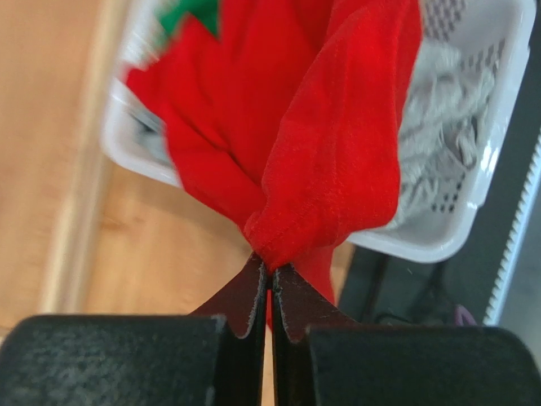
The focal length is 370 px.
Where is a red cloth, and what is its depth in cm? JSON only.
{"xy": [275, 97], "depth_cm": 29.1}
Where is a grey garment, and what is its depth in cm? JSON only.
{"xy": [440, 141], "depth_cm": 30.6}
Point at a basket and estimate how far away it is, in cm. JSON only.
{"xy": [486, 27], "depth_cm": 34.5}
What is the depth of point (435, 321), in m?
0.393
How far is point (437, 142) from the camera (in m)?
0.305
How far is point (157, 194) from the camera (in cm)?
44.6
